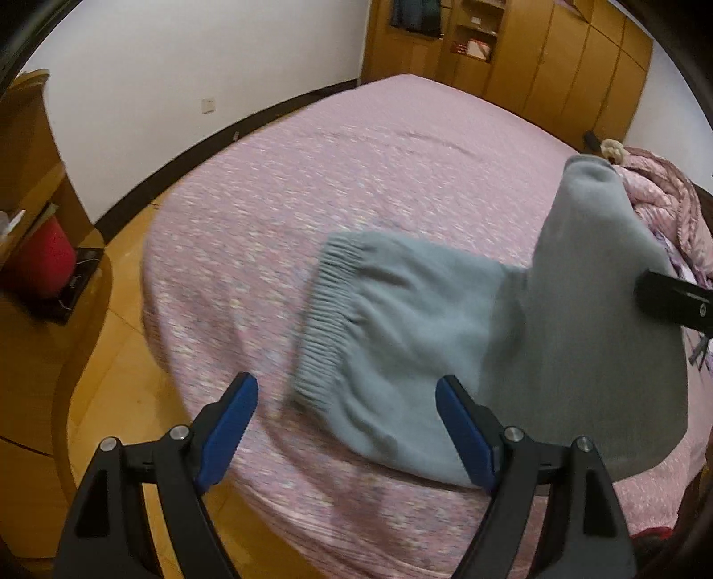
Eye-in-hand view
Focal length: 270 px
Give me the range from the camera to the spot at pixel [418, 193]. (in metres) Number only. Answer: 0.267
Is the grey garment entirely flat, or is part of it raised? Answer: Part of the grey garment is raised above the surface on which the rest lies.
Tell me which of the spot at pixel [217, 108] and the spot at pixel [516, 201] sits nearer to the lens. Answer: spot at pixel [516, 201]
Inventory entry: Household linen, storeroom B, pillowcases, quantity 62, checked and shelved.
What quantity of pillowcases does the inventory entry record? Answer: The inventory entry records 62 pillowcases.
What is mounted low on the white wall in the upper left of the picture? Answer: A wall outlet
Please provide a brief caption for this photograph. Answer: Robotic grippers handling a garment in a bedroom
